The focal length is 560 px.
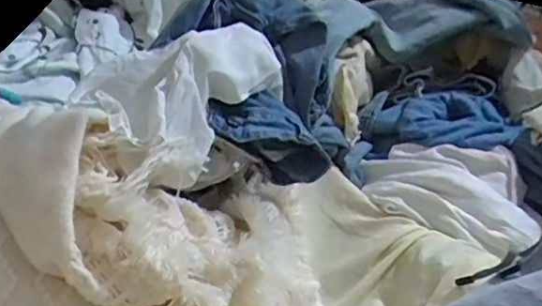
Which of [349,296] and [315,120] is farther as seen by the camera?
[315,120]

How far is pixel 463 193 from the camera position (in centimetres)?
70.1

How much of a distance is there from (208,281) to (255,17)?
34.0 centimetres

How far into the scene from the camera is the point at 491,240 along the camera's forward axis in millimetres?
650

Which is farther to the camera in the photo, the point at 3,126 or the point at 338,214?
the point at 338,214

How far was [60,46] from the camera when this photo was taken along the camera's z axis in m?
0.89

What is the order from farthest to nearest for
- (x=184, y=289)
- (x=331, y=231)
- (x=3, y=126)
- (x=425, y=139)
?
(x=425, y=139) → (x=331, y=231) → (x=3, y=126) → (x=184, y=289)

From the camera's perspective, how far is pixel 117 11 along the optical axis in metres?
0.97

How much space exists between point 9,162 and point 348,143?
0.46 metres

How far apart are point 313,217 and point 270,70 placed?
0.19 metres

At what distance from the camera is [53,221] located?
1.401 feet

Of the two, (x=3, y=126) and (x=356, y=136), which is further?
(x=356, y=136)

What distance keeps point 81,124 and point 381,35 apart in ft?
1.80

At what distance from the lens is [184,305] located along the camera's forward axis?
17.95 inches

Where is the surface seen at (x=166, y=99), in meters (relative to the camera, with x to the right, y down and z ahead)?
(-0.098, -0.050, 0.528)

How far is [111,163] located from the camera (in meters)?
0.49

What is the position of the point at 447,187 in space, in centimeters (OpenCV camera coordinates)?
(22.6, 4.4, 71.7)

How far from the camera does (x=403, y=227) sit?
26.40 inches

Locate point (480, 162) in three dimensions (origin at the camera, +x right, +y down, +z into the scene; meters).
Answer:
(0.282, 0.013, 0.755)

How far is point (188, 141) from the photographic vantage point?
0.52m

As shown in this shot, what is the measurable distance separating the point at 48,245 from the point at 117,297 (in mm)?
69

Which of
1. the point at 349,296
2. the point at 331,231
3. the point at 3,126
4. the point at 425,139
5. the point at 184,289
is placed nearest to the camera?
the point at 184,289

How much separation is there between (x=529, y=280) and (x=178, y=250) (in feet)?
0.98
